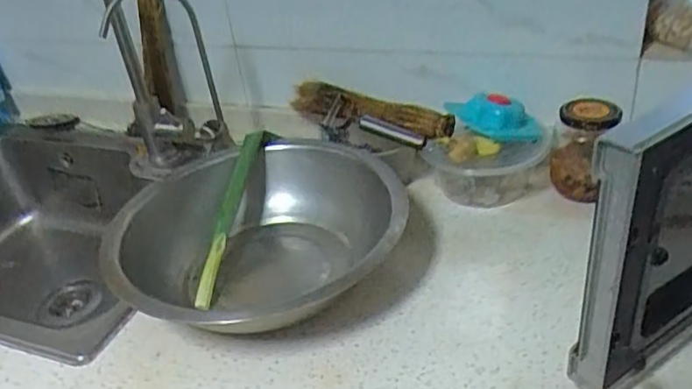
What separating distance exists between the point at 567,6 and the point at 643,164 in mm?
428

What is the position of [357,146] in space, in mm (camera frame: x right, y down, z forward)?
(16, -63, 803)

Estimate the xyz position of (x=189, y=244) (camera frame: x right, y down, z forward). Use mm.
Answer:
(-193, 62, 745)

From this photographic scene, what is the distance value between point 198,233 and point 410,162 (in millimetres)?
287

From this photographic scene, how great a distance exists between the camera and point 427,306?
65.7 cm

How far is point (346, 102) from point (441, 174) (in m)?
0.161

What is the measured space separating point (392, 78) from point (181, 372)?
0.525m

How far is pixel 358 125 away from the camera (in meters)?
0.798

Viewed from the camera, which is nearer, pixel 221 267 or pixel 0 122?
pixel 221 267

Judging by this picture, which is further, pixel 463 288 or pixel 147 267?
pixel 147 267

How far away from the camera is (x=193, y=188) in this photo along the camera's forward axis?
755 mm

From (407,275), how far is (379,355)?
0.120m

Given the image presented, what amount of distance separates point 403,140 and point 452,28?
0.149 metres

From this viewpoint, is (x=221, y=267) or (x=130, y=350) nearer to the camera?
(x=130, y=350)

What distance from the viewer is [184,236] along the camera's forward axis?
745 millimetres

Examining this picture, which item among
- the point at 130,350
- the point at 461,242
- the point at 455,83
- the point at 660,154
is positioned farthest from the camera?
the point at 455,83

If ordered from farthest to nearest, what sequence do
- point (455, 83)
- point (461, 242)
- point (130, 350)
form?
point (455, 83), point (461, 242), point (130, 350)

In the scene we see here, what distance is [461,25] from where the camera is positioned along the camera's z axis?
71.9cm

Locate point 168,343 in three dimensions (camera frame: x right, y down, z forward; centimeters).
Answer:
(-19.7, 16.5, 67.2)

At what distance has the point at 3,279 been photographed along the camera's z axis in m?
1.195

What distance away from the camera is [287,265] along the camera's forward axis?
76.6 cm

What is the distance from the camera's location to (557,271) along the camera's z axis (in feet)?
2.186

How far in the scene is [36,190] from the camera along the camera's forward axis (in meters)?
1.302
